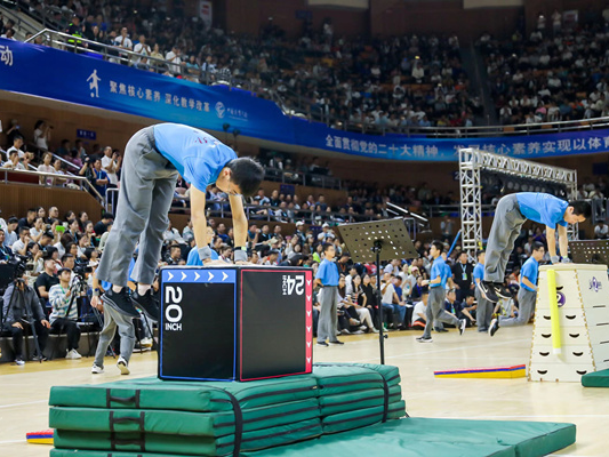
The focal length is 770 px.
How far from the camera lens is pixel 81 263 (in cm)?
1286

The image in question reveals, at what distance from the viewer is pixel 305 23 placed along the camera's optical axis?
3401cm

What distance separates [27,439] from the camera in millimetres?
5441

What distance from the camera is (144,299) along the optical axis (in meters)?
5.28

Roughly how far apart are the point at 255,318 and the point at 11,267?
8.91 metres

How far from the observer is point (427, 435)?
15.6 feet

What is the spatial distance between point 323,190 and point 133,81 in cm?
961

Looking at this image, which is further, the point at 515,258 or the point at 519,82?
the point at 519,82

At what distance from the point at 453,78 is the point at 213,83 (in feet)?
46.8

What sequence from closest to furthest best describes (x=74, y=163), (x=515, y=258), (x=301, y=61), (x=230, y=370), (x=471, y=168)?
(x=230, y=370), (x=74, y=163), (x=471, y=168), (x=515, y=258), (x=301, y=61)

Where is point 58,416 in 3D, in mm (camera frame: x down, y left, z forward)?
(1050, 1372, 4300)

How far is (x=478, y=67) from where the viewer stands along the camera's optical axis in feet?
112

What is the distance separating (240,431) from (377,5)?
33762mm

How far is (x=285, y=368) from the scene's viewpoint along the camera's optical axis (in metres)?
4.80

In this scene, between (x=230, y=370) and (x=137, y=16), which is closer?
(x=230, y=370)

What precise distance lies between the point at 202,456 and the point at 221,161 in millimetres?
1870

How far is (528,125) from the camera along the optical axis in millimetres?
29380

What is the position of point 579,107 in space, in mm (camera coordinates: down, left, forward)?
(-4620, -10550, 29872)

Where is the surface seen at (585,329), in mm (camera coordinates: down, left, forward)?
(1080, -3000, 8322)

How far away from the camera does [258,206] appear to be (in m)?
21.5

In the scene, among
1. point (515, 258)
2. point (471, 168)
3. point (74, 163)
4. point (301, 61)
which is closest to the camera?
point (74, 163)

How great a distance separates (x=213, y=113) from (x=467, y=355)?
12.4 m

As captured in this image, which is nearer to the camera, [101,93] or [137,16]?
[101,93]
